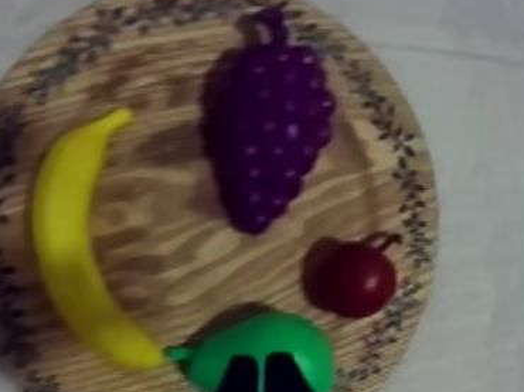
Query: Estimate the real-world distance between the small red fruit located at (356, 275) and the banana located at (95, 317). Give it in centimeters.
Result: My estimate is 16.4 centimeters.
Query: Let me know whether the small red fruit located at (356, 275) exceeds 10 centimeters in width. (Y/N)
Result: N
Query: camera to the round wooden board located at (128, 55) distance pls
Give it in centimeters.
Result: 33.8 centimeters.
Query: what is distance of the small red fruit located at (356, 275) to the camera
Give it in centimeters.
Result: It's 34.8 centimeters away.
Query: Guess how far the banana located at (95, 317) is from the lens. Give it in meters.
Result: Somewhere near 0.309 meters.
